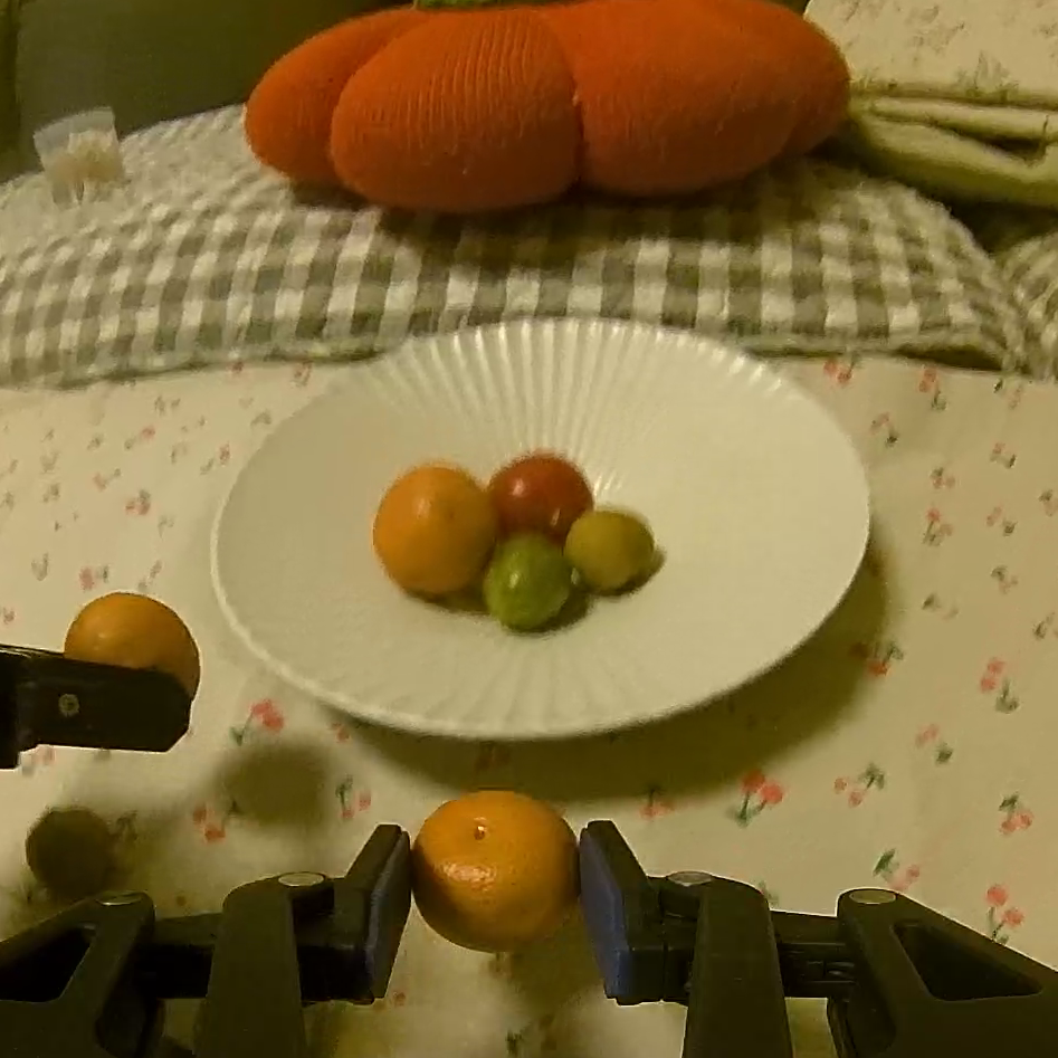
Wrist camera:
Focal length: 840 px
Which sits in front relative to the camera, the red fruit seen at column 542, row 493 or the grey checked quilt seen at column 207, row 260? Use a full sentence.

Between the red fruit seen at column 542, row 493 and the grey checked quilt seen at column 207, row 260, the one more in the foreground is the red fruit.

